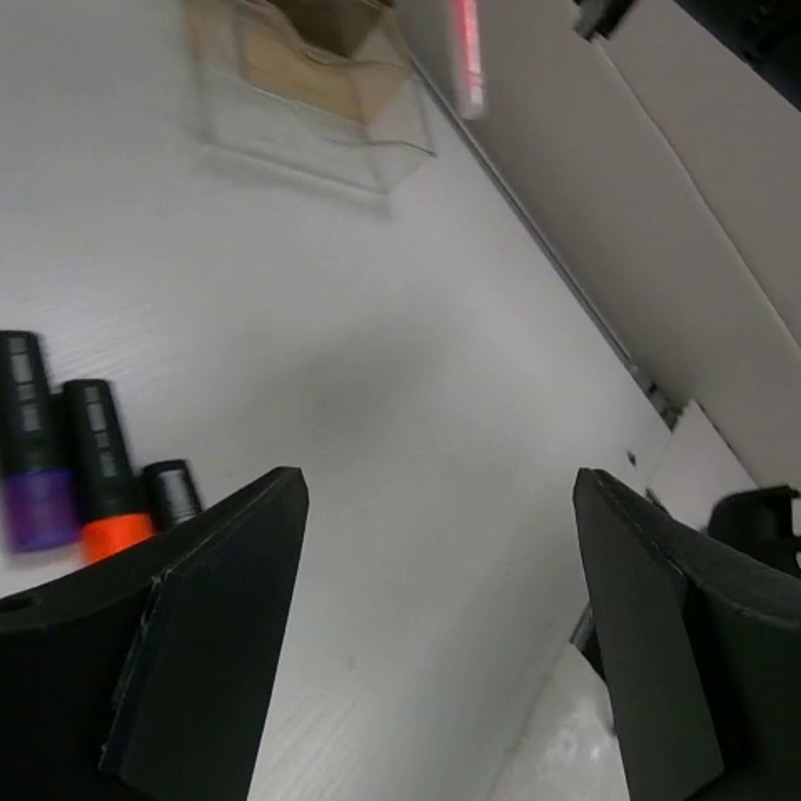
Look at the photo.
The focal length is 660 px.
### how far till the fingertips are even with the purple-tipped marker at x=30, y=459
Roughly 81 millimeters ahead of the tips.

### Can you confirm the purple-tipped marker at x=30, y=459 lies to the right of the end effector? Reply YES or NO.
NO

